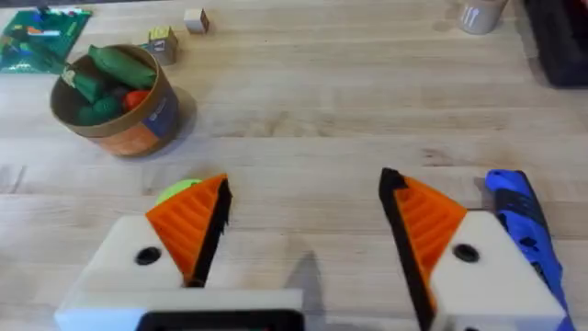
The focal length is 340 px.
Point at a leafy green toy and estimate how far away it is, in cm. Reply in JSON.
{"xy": [113, 61], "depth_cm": 45.3}
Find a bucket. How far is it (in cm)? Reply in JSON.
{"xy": [131, 136], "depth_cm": 43.3}
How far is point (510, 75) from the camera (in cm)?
51.1
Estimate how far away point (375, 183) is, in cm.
44.6
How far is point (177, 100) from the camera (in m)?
0.499
